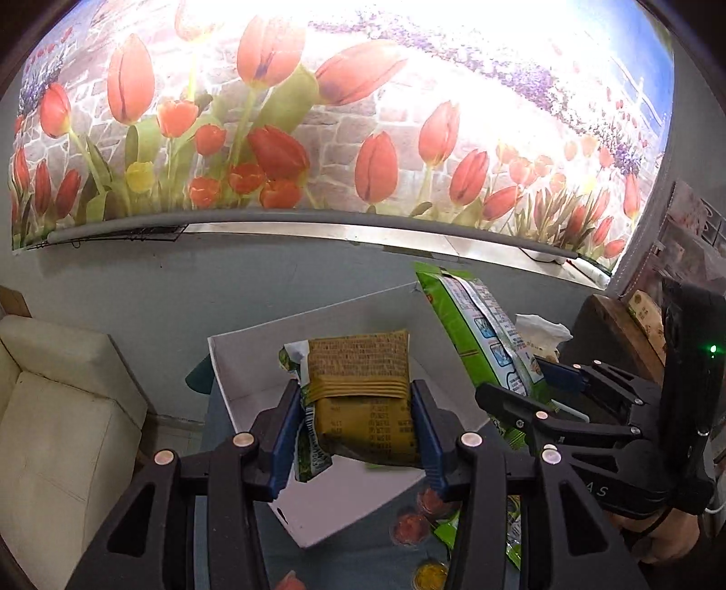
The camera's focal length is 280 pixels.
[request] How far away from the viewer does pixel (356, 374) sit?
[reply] 4.0 inches
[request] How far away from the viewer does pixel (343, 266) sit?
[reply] 17.8 inches
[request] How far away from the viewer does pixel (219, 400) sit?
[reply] 12.7 inches
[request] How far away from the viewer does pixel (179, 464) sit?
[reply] 2.4 inches
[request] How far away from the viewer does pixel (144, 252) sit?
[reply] 14.8 inches
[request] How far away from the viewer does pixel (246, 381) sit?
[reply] 12.1 inches
